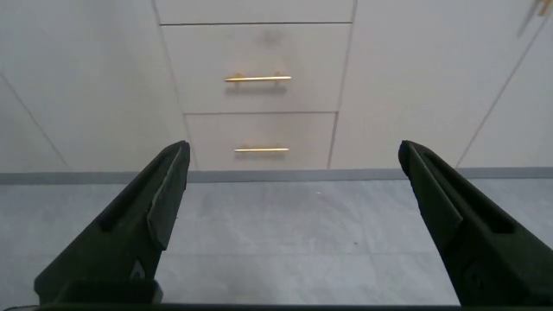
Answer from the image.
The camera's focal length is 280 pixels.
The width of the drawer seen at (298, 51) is 21.8 centimeters.
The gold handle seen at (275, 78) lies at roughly 66.8 centimeters from the camera.
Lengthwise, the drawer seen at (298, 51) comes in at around 40.7 centimeters.
